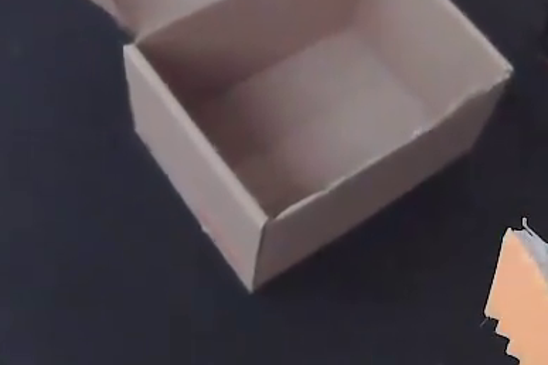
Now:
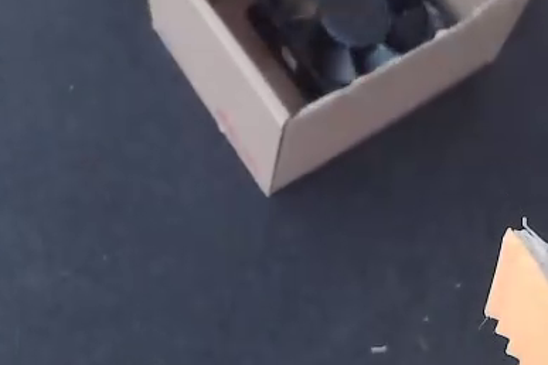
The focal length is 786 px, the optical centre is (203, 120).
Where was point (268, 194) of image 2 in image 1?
[250, 291]
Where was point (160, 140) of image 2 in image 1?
[145, 243]
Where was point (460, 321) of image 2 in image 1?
out of view
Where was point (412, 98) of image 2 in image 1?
[390, 194]
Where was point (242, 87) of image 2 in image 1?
[223, 192]
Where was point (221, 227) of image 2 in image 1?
[206, 325]
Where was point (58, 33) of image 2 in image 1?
[44, 138]
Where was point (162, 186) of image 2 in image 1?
[147, 287]
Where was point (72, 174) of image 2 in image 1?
[61, 277]
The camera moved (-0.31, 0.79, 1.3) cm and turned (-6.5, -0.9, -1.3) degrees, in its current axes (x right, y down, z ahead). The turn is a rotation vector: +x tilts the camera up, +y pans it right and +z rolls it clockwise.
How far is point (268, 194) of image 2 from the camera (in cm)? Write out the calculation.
Same point in image 1: (250, 291)
Lens distortion: small
With the camera's turn undone = (250, 291) rotated by (6.5, 0.9, 1.3) degrees = (259, 201)
Disparity in x = 259 - 268 = -9 px, too small to triangulate
Depth ≈ 42.5 cm
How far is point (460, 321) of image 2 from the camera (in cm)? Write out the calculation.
Same point in image 1: out of view, so can't triangulate
Depth ≈ 39.5 cm
